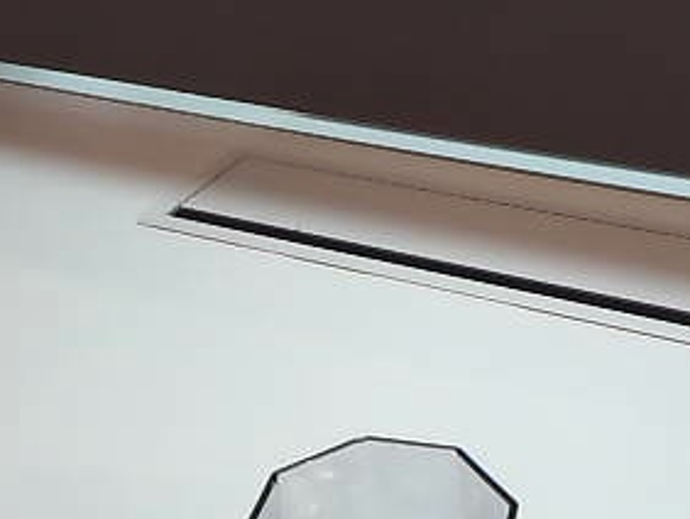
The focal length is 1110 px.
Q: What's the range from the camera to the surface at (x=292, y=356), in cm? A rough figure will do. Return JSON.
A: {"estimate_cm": 57}
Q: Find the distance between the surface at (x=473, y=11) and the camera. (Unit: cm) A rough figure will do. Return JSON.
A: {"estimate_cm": 69}
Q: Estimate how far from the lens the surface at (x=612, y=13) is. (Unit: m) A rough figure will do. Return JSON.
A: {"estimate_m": 0.64}
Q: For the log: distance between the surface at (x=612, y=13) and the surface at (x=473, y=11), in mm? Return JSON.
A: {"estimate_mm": 86}
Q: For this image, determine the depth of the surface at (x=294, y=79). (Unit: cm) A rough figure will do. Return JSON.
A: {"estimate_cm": 78}
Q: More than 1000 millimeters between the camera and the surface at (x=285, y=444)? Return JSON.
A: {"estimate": false}
